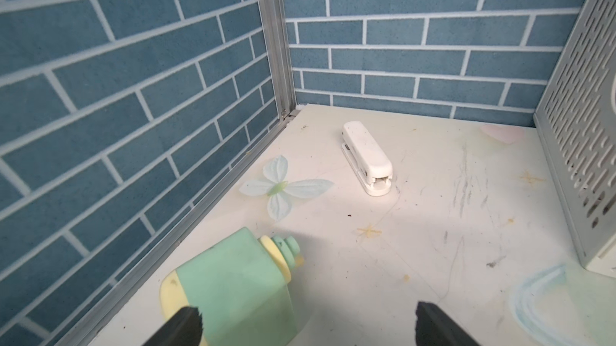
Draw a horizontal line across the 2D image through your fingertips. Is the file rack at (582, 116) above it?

Yes.

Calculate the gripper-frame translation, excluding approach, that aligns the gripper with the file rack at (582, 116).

0.275 meters right, 0.012 meters up.

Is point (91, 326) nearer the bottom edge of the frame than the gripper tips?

Yes.

